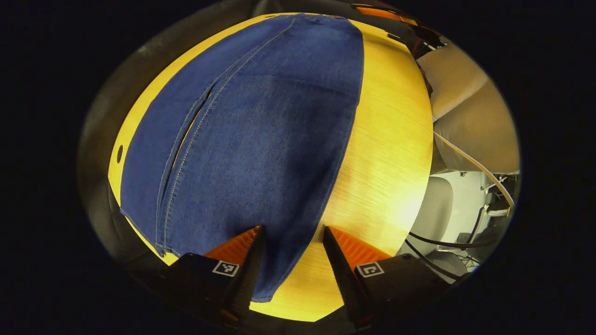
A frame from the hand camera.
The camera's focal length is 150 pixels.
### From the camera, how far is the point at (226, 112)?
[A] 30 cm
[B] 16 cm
B

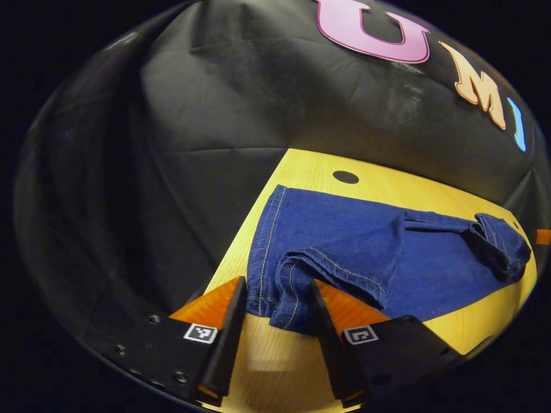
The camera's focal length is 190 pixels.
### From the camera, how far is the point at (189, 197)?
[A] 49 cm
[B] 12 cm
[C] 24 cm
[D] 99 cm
A

